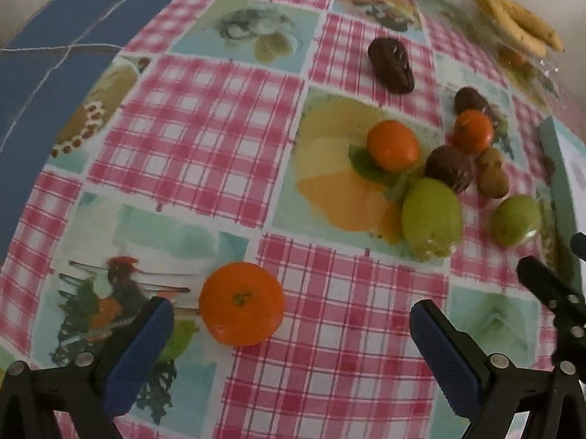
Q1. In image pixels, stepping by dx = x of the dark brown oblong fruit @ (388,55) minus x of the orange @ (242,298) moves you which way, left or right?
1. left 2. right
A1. 2. right

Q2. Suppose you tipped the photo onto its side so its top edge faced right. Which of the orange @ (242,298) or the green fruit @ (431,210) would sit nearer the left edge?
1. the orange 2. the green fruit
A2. 1. the orange

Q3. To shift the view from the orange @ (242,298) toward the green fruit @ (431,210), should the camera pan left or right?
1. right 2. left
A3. 1. right

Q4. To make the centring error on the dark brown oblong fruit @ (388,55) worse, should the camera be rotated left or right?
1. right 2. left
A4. 2. left

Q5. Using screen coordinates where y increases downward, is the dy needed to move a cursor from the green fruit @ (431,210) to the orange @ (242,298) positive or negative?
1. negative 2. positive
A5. 2. positive

